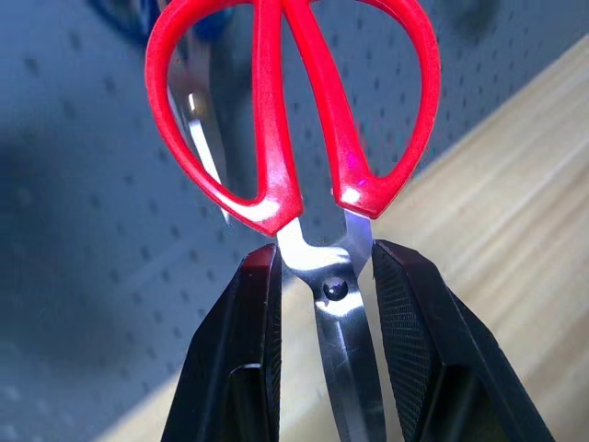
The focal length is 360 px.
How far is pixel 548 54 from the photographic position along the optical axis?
0.408m

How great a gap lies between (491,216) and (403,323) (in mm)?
260

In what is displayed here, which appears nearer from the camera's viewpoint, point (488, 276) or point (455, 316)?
point (455, 316)

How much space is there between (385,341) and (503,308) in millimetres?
195

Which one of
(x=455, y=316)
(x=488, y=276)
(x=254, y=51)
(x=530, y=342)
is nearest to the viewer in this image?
(x=455, y=316)

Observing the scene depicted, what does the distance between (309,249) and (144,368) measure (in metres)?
0.274

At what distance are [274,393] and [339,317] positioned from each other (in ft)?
0.083

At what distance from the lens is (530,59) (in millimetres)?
398

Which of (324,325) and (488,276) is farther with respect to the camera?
(488,276)

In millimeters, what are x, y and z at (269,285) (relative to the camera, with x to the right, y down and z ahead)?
(-5, 13, 78)

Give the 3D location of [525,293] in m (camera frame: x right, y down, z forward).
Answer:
(0.154, 0.046, 0.241)

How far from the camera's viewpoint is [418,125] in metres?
0.096

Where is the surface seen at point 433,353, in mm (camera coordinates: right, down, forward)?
(24, 22, 62)

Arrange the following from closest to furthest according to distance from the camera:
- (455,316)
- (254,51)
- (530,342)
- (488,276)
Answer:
(455,316) → (254,51) → (530,342) → (488,276)

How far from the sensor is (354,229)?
9.1 cm

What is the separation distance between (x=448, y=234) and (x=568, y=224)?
0.082 metres

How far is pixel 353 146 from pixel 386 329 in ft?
0.147

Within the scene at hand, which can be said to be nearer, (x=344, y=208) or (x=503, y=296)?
(x=344, y=208)

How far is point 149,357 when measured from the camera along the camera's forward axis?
0.988ft

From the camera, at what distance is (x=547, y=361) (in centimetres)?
20.9

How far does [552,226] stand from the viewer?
0.266m

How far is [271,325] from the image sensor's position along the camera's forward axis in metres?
0.071

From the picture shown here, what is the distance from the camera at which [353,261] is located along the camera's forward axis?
91mm
